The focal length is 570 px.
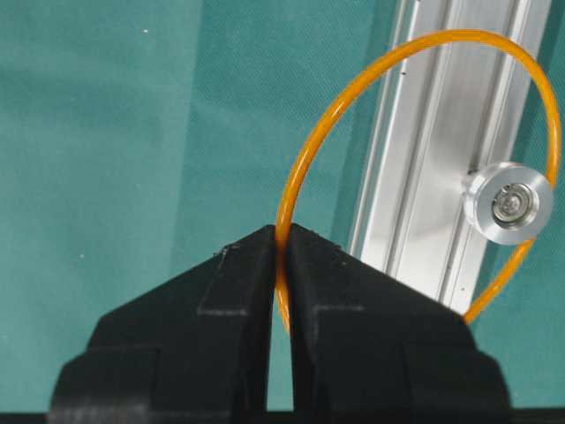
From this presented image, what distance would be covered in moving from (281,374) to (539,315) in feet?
0.497

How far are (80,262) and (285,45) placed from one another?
0.492ft

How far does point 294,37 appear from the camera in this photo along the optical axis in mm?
272

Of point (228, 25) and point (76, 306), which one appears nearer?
point (228, 25)

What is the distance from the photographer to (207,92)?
27.6 cm

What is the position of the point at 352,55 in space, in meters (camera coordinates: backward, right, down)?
(-0.277, 0.036, -0.080)

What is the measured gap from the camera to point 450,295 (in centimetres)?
28.7

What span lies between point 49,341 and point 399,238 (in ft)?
0.626

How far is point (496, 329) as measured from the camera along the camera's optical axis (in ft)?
1.075

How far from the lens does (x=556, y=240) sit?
1.032 feet

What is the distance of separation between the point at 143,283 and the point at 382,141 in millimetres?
142

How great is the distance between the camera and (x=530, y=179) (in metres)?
0.229

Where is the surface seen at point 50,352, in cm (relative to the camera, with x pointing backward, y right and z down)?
(-30.7, -12.2, 7.1)

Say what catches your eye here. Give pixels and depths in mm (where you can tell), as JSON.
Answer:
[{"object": "shaft", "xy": [508, 204], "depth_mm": 235}, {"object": "rubber", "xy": [357, 84]}, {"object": "rail", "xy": [424, 158], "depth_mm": 266}]

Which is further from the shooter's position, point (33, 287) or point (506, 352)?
point (506, 352)

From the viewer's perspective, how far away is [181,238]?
0.969 feet

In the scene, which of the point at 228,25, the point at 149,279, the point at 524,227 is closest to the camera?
the point at 524,227

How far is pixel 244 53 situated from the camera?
0.894ft
